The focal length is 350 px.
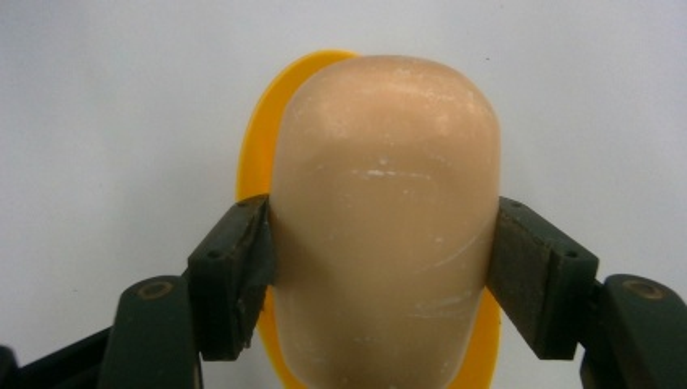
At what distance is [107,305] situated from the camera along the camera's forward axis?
16.1cm

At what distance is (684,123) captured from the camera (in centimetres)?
17.5

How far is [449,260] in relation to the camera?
0.084m

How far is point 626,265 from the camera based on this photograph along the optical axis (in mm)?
169

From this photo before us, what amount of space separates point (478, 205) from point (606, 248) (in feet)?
0.425

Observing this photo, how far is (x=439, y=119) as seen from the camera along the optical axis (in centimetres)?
7.8

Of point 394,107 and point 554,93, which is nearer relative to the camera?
point 394,107

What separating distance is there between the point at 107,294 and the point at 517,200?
0.198 meters

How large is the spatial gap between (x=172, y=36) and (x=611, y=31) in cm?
22.0

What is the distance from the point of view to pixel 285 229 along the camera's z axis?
0.289 ft

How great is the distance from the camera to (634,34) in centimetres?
17.7

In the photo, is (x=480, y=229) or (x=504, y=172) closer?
(x=480, y=229)

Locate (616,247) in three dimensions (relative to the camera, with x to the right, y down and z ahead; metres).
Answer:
(0.133, 0.026, 0.170)

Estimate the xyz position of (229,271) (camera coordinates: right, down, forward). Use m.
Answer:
(-0.022, 0.015, 0.067)

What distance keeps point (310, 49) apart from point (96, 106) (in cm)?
10.6

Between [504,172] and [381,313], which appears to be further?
[504,172]

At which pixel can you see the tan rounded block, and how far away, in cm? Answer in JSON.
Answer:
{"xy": [386, 219], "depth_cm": 8.0}

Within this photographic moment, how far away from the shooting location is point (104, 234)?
0.163 meters
